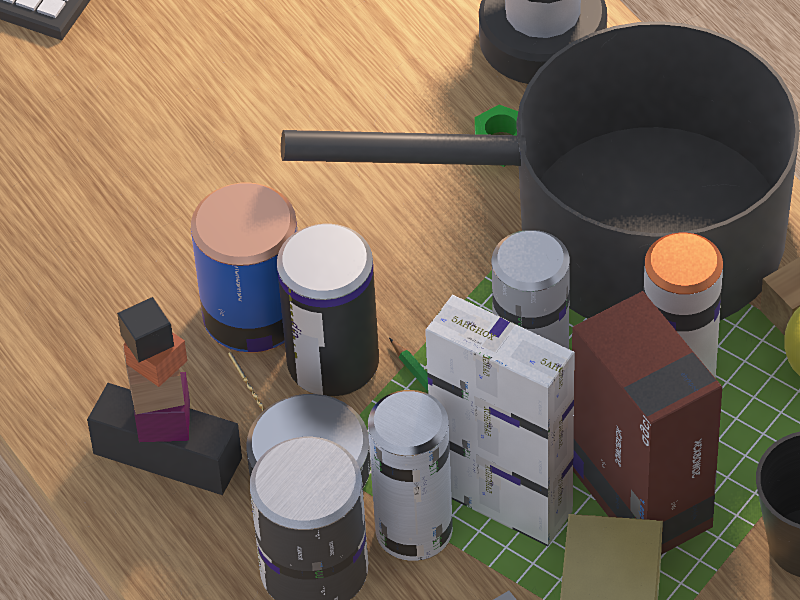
Find the depth of the box @ (645,420).
Options: 19.92 m | 4.59 m | 2.20 m | 9.56 m
Answer: 2.20 m
The cube @ (145,329) is how far from the camera?
Options: 2.26 m | 4.14 m
Answer: 2.26 m
What's the distance from my viewpoint to the can @ (309,521)?
Options: 1.04 m | 4.76 m | 2.22 m | 0.49 m
Answer: 2.22 m
How far away from the viewer does pixel (767,95) sit?
Options: 2.46 m | 3.54 m | 7.32 m | 5.09 m
Answer: 2.46 m
Let me know the depth of pixel (651,560).
Options: 4.66 m | 2.26 m
Answer: 2.26 m
